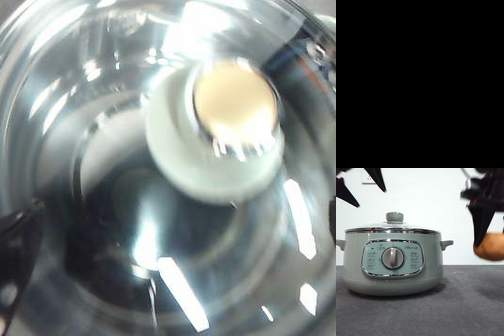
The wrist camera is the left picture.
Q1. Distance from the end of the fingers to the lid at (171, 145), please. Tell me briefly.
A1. 6.1 cm, roughly.

